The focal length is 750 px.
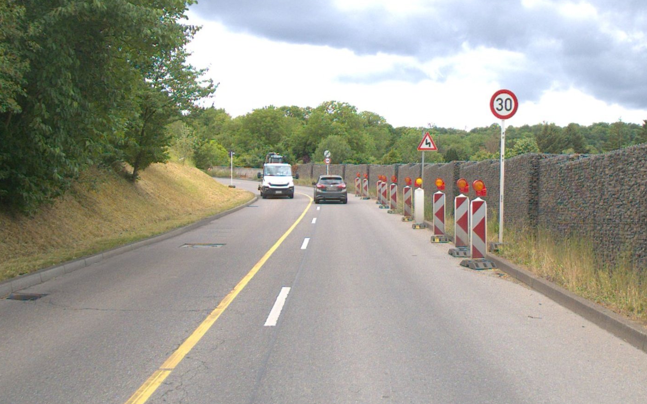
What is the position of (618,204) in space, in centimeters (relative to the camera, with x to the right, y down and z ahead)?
(431, 5, 1072)

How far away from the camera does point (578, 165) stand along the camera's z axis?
1251 cm

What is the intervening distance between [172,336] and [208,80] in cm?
2298

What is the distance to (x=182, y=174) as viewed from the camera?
4244cm

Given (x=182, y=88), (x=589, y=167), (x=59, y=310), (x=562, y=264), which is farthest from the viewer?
(x=182, y=88)

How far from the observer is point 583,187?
12.2m

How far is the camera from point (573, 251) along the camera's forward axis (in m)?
10.9

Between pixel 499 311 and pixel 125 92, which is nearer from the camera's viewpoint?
pixel 499 311

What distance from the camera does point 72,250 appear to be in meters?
15.6

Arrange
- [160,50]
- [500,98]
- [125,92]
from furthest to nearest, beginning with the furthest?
1. [160,50]
2. [125,92]
3. [500,98]

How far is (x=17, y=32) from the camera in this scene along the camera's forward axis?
39.6ft

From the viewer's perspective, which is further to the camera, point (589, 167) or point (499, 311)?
point (589, 167)

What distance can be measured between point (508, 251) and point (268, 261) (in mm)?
4576

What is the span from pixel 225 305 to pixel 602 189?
236 inches

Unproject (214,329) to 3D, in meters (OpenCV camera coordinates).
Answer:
(-1.13, 1.28, 7.91)

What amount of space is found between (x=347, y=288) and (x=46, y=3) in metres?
7.08

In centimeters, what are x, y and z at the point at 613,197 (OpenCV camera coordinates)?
(430, -6, 1087)

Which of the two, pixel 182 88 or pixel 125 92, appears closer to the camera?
pixel 125 92

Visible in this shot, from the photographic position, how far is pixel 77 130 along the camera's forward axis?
16.6 metres

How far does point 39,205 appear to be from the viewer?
16113 mm

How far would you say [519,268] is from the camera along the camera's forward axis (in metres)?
12.2

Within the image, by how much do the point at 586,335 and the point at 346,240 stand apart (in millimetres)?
11814

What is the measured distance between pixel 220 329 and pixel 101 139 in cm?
854
